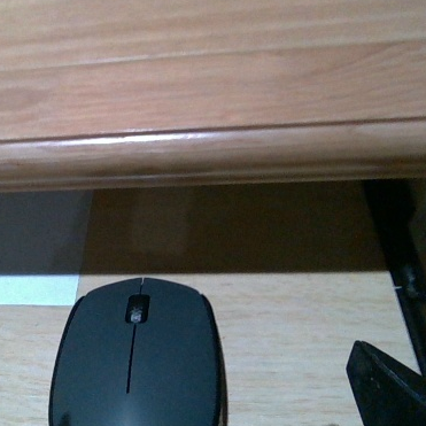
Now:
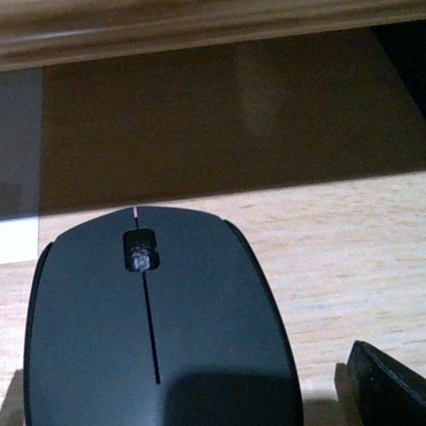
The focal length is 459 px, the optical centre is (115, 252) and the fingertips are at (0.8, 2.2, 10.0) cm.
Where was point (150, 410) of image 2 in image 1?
[122, 408]
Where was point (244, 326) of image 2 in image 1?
[189, 367]
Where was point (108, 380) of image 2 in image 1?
[100, 387]
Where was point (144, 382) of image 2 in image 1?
[119, 392]
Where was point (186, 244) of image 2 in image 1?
[169, 308]
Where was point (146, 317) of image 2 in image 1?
[129, 353]
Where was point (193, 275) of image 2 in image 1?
[168, 329]
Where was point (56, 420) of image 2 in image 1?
[66, 407]
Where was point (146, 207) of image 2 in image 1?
[150, 278]
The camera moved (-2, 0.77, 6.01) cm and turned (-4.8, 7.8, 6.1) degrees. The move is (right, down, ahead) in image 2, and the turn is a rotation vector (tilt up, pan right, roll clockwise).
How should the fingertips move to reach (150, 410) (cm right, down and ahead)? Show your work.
Match in image 1: (122, 408)
Lens distortion: small
Corrected for the turn = (122, 408) rotated by (4.8, -7.8, -6.1) degrees = (74, 369)
Parallax in x = 74 - 150 = -76 px
Pixels from centre = 74 - 115 = -41 px
Depth = (focal length × move right - pixels from centre × move ahead) / parallax = (459 × (-2) - (-41) × 6.01) / (-76) = (-918 - (-246.41)) / (-76) = -671.59 / (-76) = 8.8 cm
Right of the camera = (x - centre x) × depth / focal length = (150 - 115) × 8.8 / 459 = 0.7 cm
Down from the camera = (y - centre y) × depth / focal length = (410 - 252) × 8.8 / 459 = 3.0 cm
Offset = (right, down, depth) - fingertips = (0.7, 3.0, 8.8) - (0.8, 2.2, 10.0) = (-0.1, 0.8, -1.2) cm
Between the fingers? yes
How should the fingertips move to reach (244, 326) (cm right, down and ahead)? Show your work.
Match in image 1: (189, 367)
Lens distortion: small
Corrected for the turn = (189, 367) rotated by (4.8, -7.8, -6.1) degrees = (135, 321)
Parallax in x = 135 - 244 = -109 px
Pixels from centre = 135 - 115 = 20 px
Depth = (focal length × move right - pixels from centre × move ahead) / parallax = (459 × (-2) - 20 × 6.01) / (-109) = (-918 - 120.2) / (-109) = -1038.2 / (-109) = 9.5 cm
Right of the camera = (x - centre x) × depth / focal length = (244 - 115) × 9.5 / 459 = 2.7 cm
Down from the camera = (y - centre y) × depth / focal length = (326 - 252) × 9.5 / 459 = 1.5 cm
Offset = (right, down, depth) - fingertips = (2.7, 1.5, 9.5) - (0.8, 2.2, 10.0) = (1.9, -0.7, -0.5) cm
Between the fingers? yes
